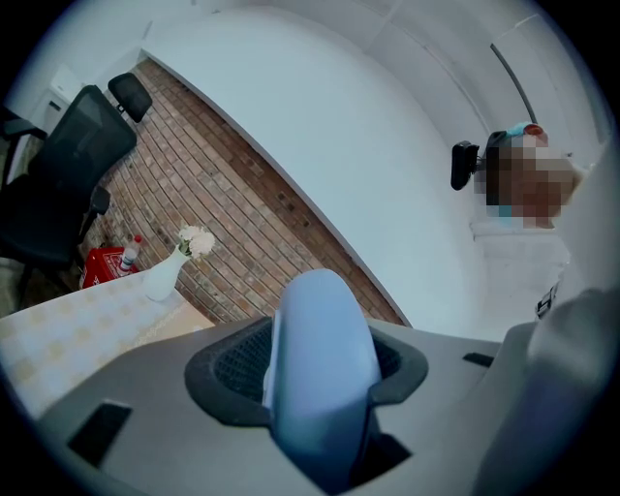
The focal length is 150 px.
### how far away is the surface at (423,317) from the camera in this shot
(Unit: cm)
It's 92.5 cm away.

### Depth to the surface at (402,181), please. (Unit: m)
I'd say 0.751 m.

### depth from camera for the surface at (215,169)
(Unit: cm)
Maybe 65.2 cm.

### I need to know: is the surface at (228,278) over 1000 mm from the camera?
no

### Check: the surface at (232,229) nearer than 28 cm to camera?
no

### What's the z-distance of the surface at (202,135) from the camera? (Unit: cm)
I'd estimate 61.4 cm.

